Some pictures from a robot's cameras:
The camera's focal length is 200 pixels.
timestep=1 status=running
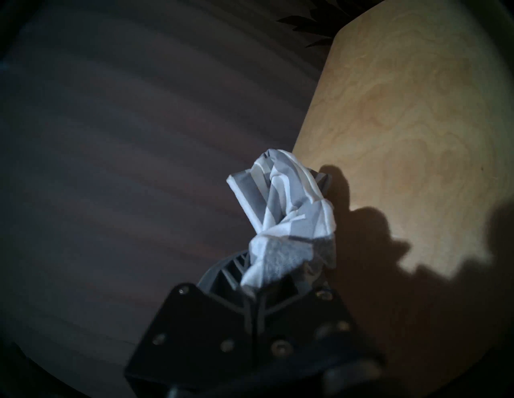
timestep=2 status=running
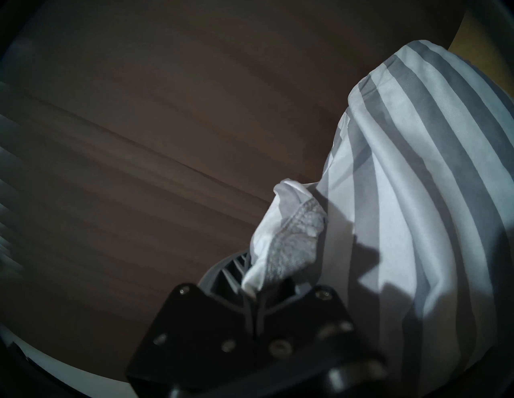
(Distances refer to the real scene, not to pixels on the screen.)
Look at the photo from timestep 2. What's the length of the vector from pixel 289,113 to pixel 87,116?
75.5 cm
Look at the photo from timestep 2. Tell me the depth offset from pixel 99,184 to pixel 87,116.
-15.9 cm
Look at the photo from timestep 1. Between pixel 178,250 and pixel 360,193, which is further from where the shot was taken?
pixel 178,250
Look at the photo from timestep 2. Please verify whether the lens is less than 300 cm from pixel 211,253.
yes
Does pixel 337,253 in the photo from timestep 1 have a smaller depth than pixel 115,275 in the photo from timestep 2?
yes
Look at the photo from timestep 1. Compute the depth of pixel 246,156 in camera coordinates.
78.4 cm
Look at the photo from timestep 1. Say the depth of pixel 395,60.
16.7 cm
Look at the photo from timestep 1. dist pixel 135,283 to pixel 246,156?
65.8 cm
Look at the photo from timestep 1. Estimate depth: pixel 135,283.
69.1 cm
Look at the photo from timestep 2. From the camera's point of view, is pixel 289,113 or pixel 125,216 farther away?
pixel 125,216
